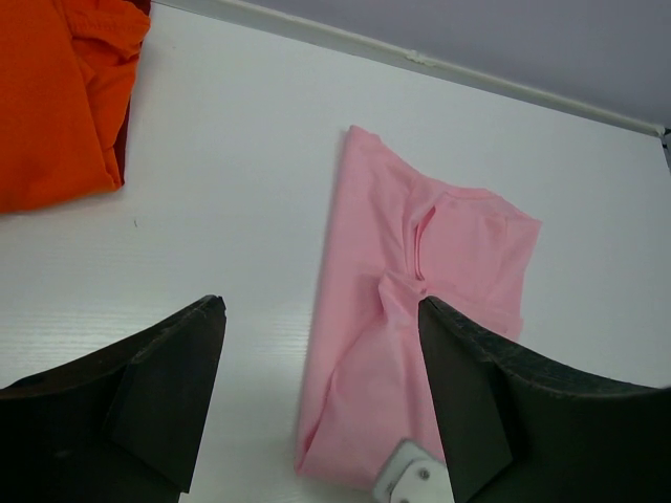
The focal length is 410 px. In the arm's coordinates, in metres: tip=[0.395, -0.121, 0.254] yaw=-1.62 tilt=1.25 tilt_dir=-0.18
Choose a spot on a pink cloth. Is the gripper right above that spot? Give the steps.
Pink cloth: at (413, 236)
Spot straight below the gripper: (232, 359)
Gap right in the image: about 0.186 m
Gap up in the image: about 0.139 m
Image right, in the arm's axes = (cos(yaw), sin(yaw)) = (cos(-1.62), sin(-1.62)) = (-0.049, -0.999)
Image up, in the arm's axes = (-sin(yaw), cos(yaw)) = (0.999, -0.049)
Move = gap right * image right + gap up * image up = 0.186 * (-0.049, -0.999) + 0.139 * (0.999, -0.049) = (0.130, -0.193) m
New position = tip + move = (0.395, -0.121) + (0.130, -0.193) = (0.525, -0.314) m
Length of the move = sqrt(0.130^2 + (-0.193)^2) = 0.233 m
Lined up (within 0.02 m)? 0.233 >= 0.02, so no
